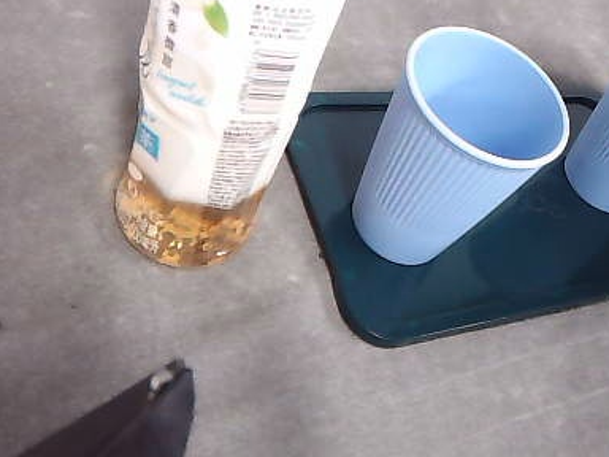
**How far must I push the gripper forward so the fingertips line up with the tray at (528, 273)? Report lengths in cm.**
29.0 cm

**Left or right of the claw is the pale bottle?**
left

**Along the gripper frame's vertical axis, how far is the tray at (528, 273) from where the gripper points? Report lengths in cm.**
12.2 cm down

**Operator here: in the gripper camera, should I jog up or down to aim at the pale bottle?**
up

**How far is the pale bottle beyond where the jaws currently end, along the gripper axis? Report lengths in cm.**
14.1 cm

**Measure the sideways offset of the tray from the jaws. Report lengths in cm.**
6.9 cm right

